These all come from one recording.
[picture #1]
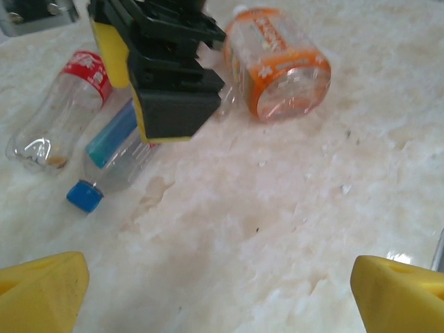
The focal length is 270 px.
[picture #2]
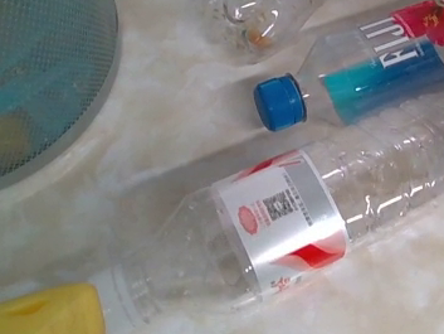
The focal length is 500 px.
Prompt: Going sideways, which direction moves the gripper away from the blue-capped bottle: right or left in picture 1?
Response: right

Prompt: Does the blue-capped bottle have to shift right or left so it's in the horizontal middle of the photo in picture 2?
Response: left

